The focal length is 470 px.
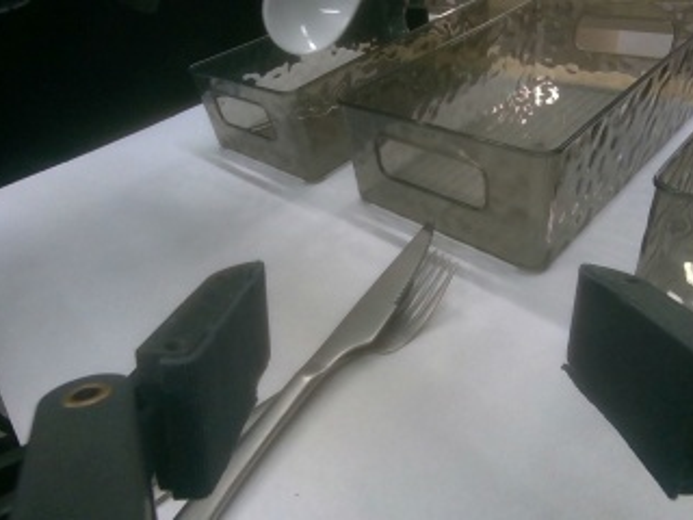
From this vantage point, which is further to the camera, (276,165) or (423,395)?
(276,165)

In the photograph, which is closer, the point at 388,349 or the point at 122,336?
the point at 388,349

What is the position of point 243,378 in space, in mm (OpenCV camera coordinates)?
(-18, 21, 85)

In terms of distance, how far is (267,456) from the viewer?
209 millimetres

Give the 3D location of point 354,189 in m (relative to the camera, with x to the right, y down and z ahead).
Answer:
(0.006, -0.054, 0.365)

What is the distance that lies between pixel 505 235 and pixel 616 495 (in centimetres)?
13.5

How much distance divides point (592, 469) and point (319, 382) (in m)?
0.12

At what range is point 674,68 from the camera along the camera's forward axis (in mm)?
280

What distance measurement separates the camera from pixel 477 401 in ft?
0.68

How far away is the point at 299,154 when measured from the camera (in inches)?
14.62

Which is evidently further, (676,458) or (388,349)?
(388,349)

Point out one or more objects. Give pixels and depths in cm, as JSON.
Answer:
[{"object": "white bowl", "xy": [310, 22], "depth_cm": 26.2}]

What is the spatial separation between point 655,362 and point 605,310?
0.01 m

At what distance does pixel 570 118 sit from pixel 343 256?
0.776ft

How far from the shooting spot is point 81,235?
0.39m

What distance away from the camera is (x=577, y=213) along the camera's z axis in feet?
0.85

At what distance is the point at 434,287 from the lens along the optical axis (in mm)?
266

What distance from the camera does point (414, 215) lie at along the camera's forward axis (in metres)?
0.31
